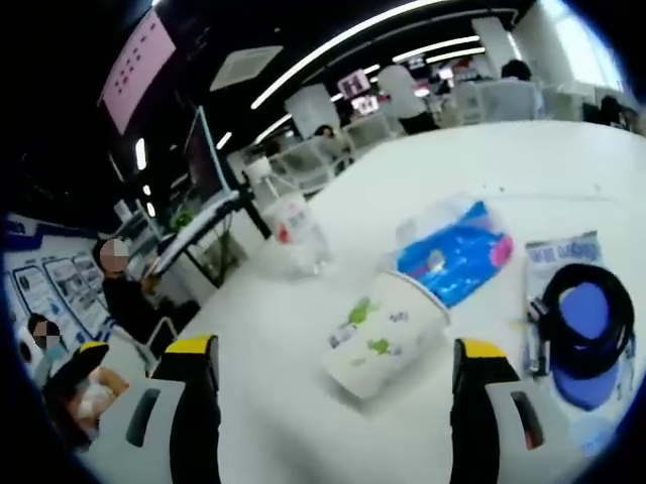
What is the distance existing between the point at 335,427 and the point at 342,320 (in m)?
0.115

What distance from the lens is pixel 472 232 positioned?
19.4 centimetres

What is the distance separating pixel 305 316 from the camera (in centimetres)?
25.0

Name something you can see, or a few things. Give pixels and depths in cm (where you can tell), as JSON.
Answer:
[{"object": "clear water bottle", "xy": [293, 227]}, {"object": "coiled black cable", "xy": [583, 318]}, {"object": "blue tissue pack", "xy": [456, 252], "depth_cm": 19.5}, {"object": "white paper cup", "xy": [386, 333], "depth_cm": 12.1}]

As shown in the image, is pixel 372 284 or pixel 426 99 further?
pixel 426 99

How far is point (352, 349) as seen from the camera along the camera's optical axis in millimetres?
124

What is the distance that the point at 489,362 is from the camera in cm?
6.5

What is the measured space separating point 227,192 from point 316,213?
8.68 inches

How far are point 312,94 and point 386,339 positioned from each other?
649.3cm

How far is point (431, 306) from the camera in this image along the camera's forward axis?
0.404ft

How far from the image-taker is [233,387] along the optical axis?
0.195m

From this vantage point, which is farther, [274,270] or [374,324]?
[274,270]

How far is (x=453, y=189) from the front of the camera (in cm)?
31.6

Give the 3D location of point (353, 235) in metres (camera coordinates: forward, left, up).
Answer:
(0.349, -0.034, 0.017)

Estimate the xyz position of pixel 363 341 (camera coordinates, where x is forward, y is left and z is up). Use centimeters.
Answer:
(12.4, -1.9, -6.0)

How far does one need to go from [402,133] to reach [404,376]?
116.89 inches

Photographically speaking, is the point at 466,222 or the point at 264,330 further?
the point at 264,330

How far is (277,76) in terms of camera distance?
3329 mm
